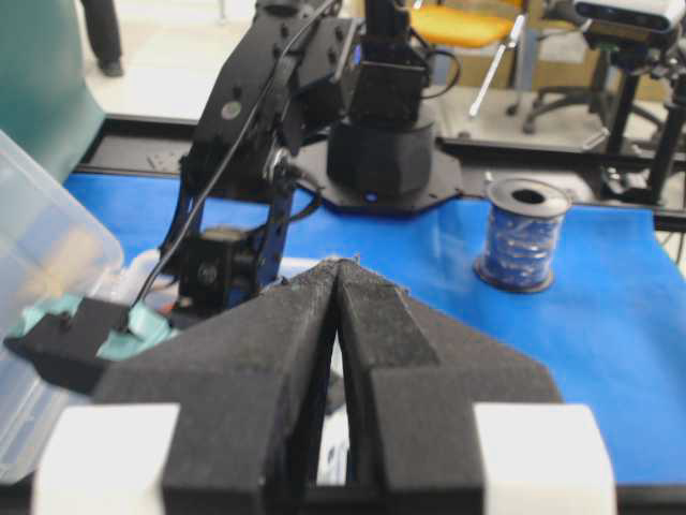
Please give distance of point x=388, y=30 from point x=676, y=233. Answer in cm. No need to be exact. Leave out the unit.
39
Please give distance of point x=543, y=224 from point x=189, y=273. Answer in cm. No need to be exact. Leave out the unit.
33
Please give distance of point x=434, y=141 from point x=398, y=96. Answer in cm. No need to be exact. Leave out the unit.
10
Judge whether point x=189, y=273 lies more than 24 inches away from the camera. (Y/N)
N
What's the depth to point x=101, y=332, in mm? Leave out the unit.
297
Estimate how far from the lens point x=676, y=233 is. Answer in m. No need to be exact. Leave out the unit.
0.74
